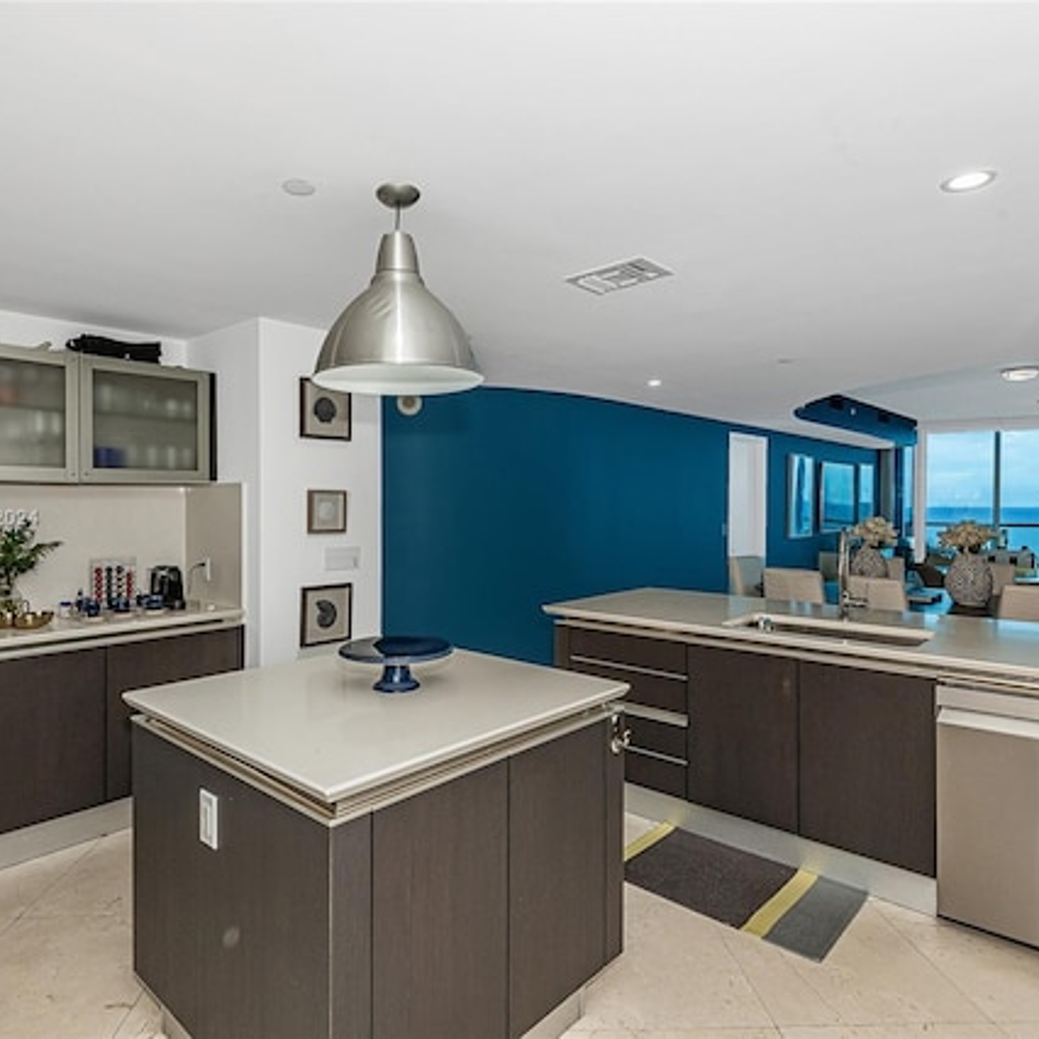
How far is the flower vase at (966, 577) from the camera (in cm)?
408.6
